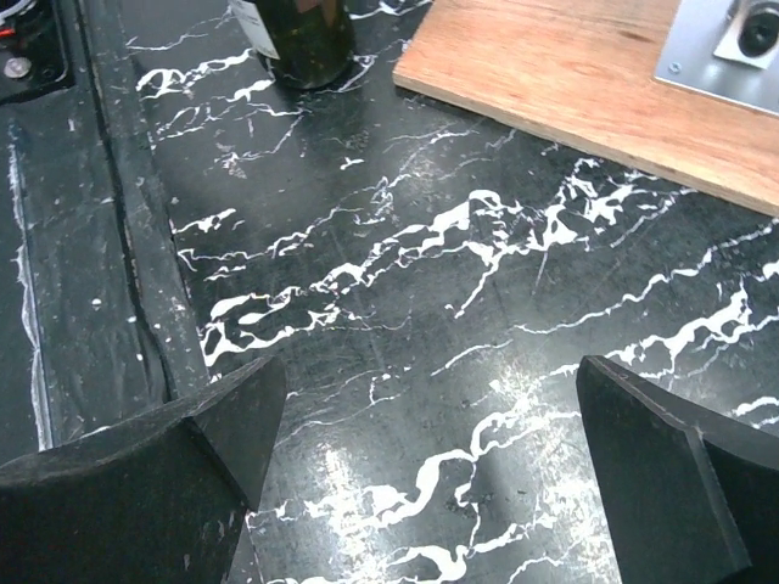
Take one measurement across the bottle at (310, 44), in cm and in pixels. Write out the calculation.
Physical size ≈ 7.1 cm
Opposite edges: (252, 44), (353, 44)
Size in pixels = 353 - 252 = 101 px
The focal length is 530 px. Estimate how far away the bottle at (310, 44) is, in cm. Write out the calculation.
Depth = focal length · physical size / size in pixels = 530 · 7.1 / 101 = 37.3 cm
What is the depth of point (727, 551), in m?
0.074
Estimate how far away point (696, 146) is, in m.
0.344
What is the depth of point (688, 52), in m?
0.364
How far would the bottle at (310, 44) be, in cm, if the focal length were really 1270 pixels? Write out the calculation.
Depth = focal length · physical size / size in pixels = 1270 · 7.1 / 101 = 89.3 cm
